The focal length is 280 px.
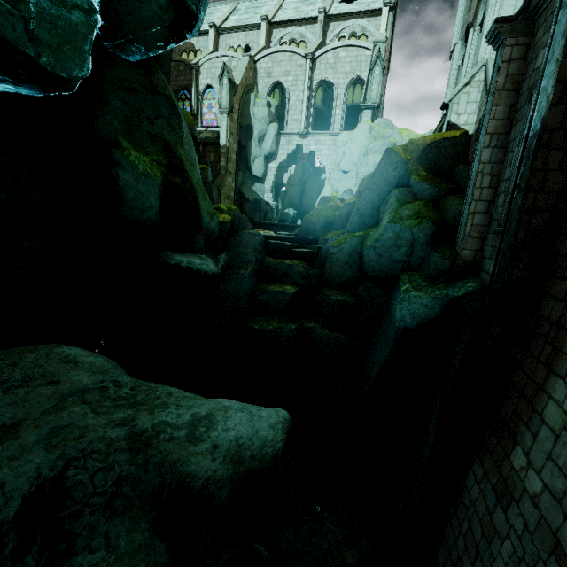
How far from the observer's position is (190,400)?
5102 millimetres

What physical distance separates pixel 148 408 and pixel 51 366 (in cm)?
211

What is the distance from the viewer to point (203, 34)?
102ft

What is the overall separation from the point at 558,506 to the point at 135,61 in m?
13.0

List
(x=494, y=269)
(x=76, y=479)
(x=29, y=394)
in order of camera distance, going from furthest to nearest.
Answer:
(x=494, y=269), (x=29, y=394), (x=76, y=479)

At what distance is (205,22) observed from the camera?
32.8 meters

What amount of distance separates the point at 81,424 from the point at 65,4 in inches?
297

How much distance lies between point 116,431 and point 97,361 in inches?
82.9

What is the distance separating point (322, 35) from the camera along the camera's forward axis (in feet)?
89.7

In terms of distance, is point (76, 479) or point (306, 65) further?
point (306, 65)

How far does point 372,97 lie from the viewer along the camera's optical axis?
20.5 meters

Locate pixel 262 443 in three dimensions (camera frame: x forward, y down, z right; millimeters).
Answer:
(4125, 2327, -303)

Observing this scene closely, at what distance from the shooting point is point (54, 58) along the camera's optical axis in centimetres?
556

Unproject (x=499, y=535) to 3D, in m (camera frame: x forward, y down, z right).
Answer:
(4.38, 3.89, 3.33)

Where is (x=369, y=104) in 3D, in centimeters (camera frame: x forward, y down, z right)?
(2025, -1281, 617)

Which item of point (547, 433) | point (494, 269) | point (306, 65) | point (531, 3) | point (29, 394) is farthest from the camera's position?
point (306, 65)

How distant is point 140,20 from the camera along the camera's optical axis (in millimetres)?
6699

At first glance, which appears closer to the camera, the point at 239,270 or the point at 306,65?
the point at 239,270

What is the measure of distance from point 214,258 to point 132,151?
13.5 ft

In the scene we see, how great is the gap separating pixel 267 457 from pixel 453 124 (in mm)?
13923

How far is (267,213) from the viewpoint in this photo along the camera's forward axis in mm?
28984

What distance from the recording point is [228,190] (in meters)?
25.7

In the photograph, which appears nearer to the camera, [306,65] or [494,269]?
[494,269]
